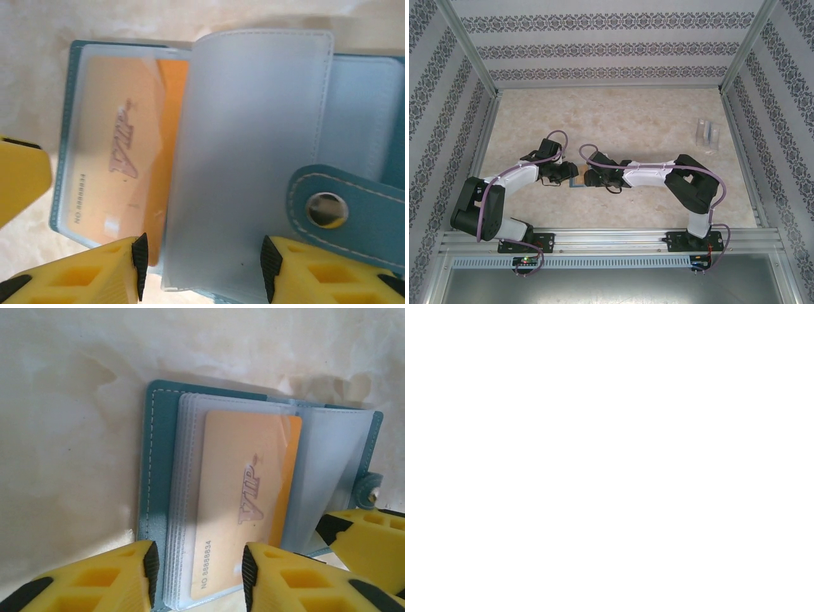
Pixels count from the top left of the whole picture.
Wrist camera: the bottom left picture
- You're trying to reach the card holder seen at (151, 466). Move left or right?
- Confirmed: left.
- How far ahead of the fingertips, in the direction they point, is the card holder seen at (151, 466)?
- Around 0.016 meters forward.
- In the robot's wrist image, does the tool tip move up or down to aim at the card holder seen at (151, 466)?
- Up, as the camera sees it.
